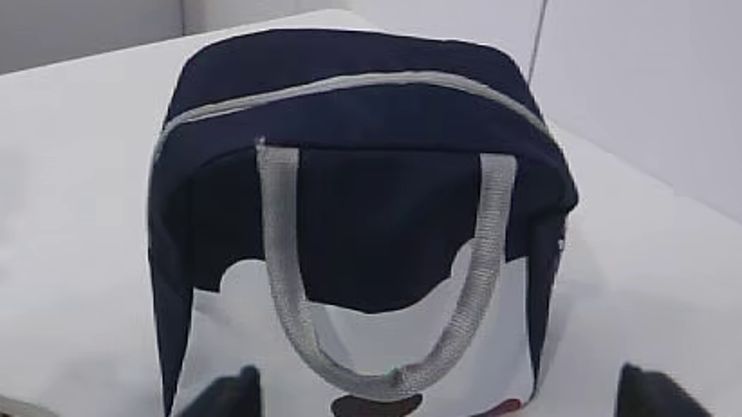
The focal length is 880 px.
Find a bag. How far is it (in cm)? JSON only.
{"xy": [363, 194], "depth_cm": 44.0}
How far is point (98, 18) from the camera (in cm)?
133.0
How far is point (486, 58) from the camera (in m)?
0.528
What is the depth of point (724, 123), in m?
0.805
